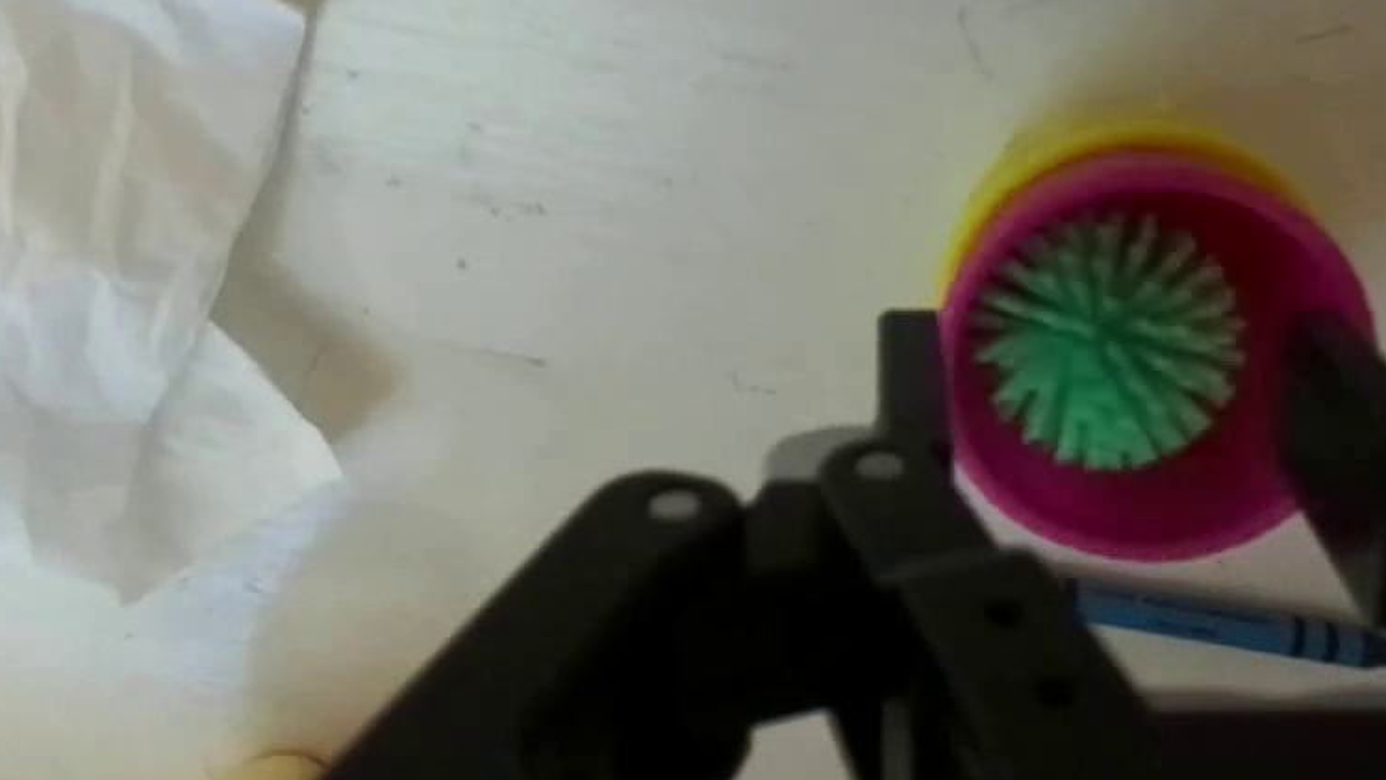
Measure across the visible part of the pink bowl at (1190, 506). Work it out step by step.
Physical span ≈ 5.8 cm
Edges: (1058, 540), (1225, 170)
Apparent span = √((1225 − 1058)² + (540 − 170)²) = 406 px
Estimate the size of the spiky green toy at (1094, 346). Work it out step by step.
Physical span ≈ 3.6 cm
Edges: (994, 383), (1233, 297)
Apparent span = √((1233 − 994)² + (383 − 297)²) = 254 px
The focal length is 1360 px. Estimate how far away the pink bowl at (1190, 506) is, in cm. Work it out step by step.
Depth = focal length × physical span / apparent span = 1360 × 5.8 / 406 = 19.4 cm
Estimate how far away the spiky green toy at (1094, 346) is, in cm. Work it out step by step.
Depth = focal length × physical span / apparent span = 1360 × 3.6 / 254 = 19.3 cm
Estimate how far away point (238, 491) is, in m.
0.256
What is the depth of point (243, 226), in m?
0.239
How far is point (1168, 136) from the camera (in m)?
0.216
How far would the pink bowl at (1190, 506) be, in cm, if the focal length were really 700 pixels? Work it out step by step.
Depth = focal length × physical span / apparent span = 700 × 5.8 / 406 = 10.0 cm
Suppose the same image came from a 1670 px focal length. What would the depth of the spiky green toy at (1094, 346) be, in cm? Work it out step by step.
Depth = focal length × physical span / apparent span = 1670 × 3.6 / 254 = 23.7 cm
